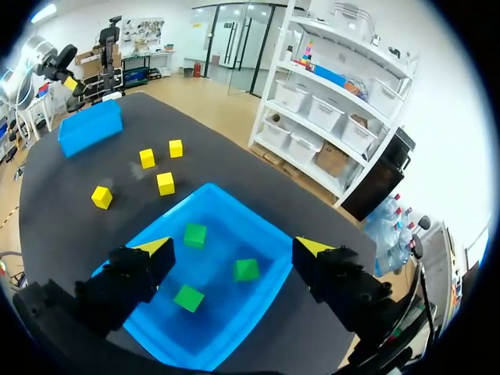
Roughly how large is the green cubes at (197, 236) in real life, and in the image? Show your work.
Actual span ≈ 3.4 cm
Endpoints: (183, 234), (206, 238)
Apparent span = √((206 - 183)² + (238 - 234)²) = 23 px
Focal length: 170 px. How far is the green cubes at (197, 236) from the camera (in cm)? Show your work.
Depth = focal length × actual span / apparent span = 170 × 3.4 / 23 = 25.1 cm
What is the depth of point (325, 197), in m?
1.483
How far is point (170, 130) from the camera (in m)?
0.461
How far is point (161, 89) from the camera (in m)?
2.503
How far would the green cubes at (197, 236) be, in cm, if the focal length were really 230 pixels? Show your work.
Depth = focal length × actual span / apparent span = 230 × 3.4 / 23 = 34.0 cm
